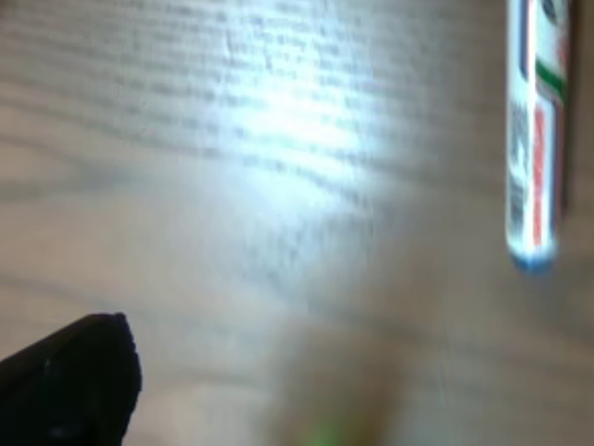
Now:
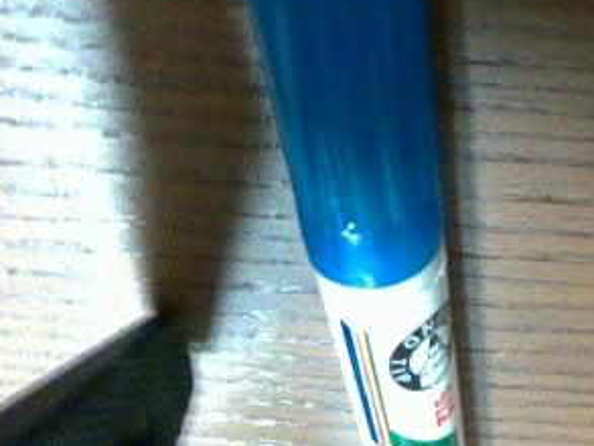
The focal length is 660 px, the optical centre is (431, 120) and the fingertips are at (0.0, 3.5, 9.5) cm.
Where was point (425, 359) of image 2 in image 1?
[560, 3]
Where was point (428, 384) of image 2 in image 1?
[559, 24]
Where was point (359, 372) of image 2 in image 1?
[525, 3]
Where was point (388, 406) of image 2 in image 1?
[536, 31]
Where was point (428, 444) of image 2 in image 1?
[550, 77]
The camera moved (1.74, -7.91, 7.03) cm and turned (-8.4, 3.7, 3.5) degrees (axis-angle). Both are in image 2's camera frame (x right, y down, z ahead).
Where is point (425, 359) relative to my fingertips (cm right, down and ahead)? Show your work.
Match in image 1: (560, 3)
Lens distortion: small
Corrected for the turn = (560, 3) rotated by (8.4, -3.7, -3.5) degrees = (510, -105)
Parallax in y = -105 − 359 = -464 px
Pixels from centre = -105 − 120 = -225 px
Depth = (focal length × move down − pixels from centre × move ahead) ÷ parallax = (660 × (-7.91) − (-225) × 7.03) ÷ (-464) = (-5220.6 − (-1581.75)) ÷ (-464) = -3638.85 ÷ (-464) = 7.8 cm
Right of the camera = (x − centre x) × depth ÷ focal length = (425 − 431) × 7.8 ÷ 660 = -0.1 cm
Down from the camera = (y − centre y) × depth ÷ focal length = (359 − 120) × 7.8 ÷ 660 = 2.8 cm
From the fingertips = (right, down, depth) − fingertips = (-0.1, 2.8, 7.8) − (0.0, 3.5, 9.5) = (-0.1, -0.7, -1.7) cm
Between the fingers? maybe
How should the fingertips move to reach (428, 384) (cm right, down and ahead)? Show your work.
Match in image 1: (559, 24)
Lens distortion: small
Corrected for the turn = (559, 24) rotated by (8.4, -3.7, -3.5) degrees = (510, -83)
Parallax in y = -83 − 384 = -467 px
Pixels from centre = -83 − 120 = -203 px
Depth = (focal length × move down − pixels from centre × move ahead) ÷ parallax = (660 × (-7.91) − (-203) × 7.03) ÷ (-467) = (-5220.6 − (-1427.09)) ÷ (-467) = -3793.51 ÷ (-467) = 8.1 cm
Right of the camera = (x − centre x) × depth ÷ focal length = (428 − 431) × 8.1 ÷ 660 = 0.0 cm
Down from the camera = (y − centre y) × depth ÷ focal length = (384 − 120) × 8.1 ÷ 660 = 3.2 cm
From the fingertips = (right, down, depth) − fingertips = (0.0, 3.2, 8.1) − (0.0, 3.5, 9.5) = (0.0, -0.3, -1.4) cm
Between the fingers? yes
